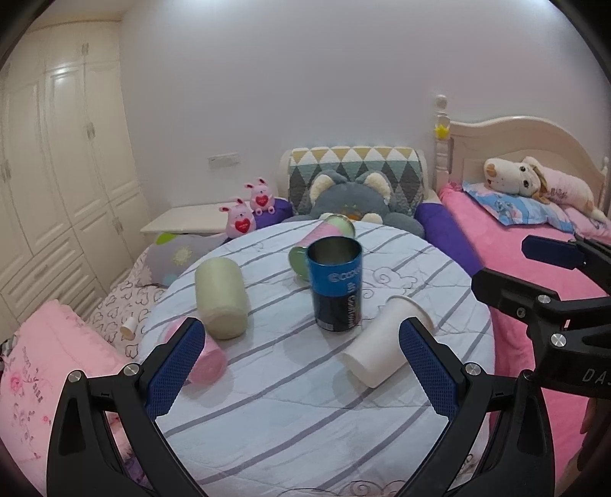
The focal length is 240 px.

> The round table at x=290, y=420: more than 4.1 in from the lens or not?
yep
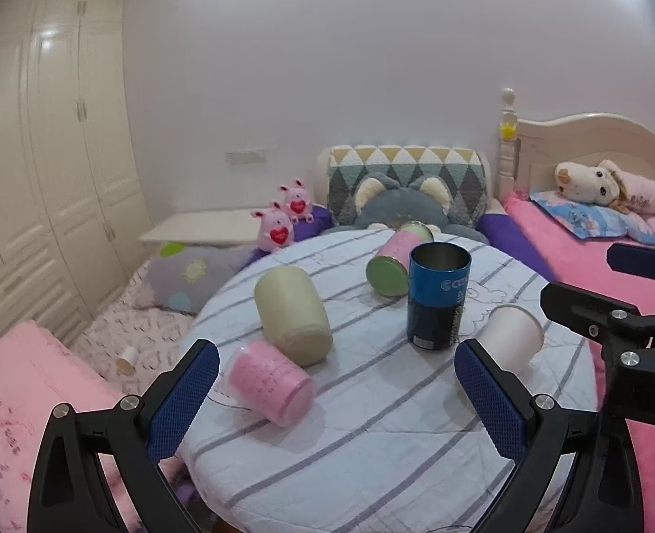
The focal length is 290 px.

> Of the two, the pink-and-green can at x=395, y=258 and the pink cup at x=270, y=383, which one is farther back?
the pink-and-green can
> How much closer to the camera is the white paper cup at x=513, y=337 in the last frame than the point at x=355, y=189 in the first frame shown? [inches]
28.6 in
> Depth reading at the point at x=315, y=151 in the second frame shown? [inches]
approximately 50.4 in
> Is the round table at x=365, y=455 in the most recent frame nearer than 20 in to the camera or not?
yep
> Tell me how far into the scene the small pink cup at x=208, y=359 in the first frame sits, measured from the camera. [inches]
approximately 8.6 in
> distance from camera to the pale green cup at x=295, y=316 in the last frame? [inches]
approximately 11.2 in
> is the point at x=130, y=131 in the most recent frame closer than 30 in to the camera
nope
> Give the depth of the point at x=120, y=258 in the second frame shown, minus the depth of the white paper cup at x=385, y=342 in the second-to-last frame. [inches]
52.5 in
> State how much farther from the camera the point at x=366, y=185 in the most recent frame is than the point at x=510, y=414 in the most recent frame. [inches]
approximately 38.5 in
